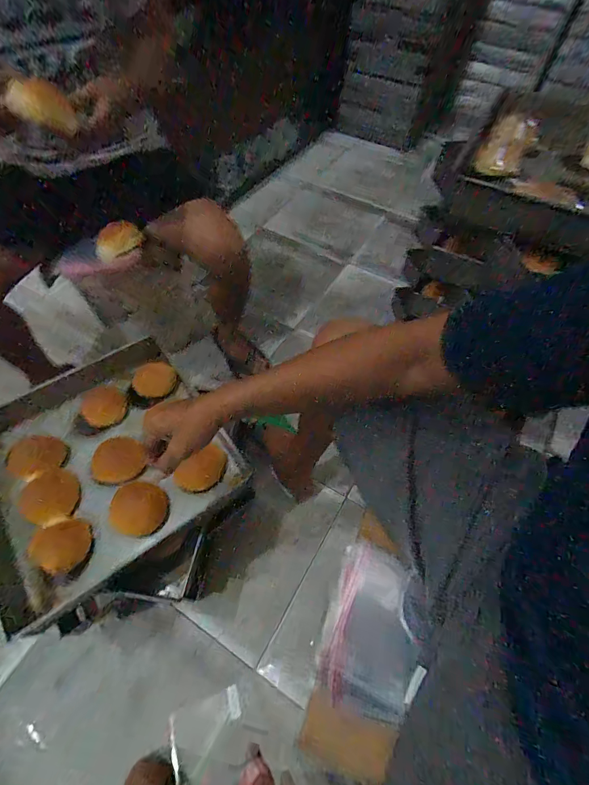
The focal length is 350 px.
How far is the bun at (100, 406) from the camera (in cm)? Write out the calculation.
Edge pixels: (80, 406), (128, 406)
True size: about 10.2 cm
Size in pixels = 128 - 80 = 48 px
Depth = focal length * true size / size in pixels = 350 * 10.2 / 48 = 74.4 cm
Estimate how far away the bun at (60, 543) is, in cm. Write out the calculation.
Edge pixels: (27, 546), (92, 546)
True size: about 11.4 cm
Size in pixels = 92 - 27 = 65 px
Depth = focal length * true size / size in pixels = 350 * 11.4 / 65 = 61.4 cm
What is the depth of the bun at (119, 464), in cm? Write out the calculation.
Edge pixels: (90, 464), (147, 464)
True size: about 11.7 cm
Size in pixels = 147 - 90 = 57 px
Depth = focal length * true size / size in pixels = 350 * 11.7 / 57 = 71.8 cm
